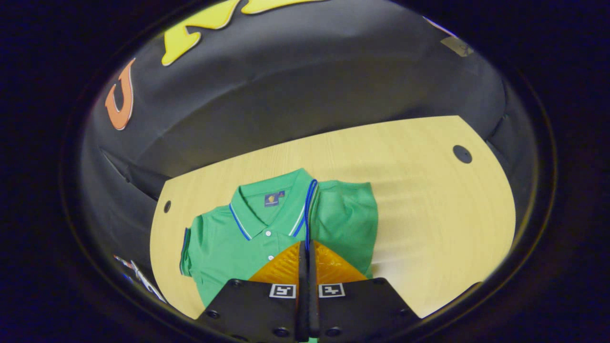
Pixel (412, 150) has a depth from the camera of 24.2 cm.
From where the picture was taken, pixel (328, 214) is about 20.9 cm away.
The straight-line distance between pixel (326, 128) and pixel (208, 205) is 34.0 cm.
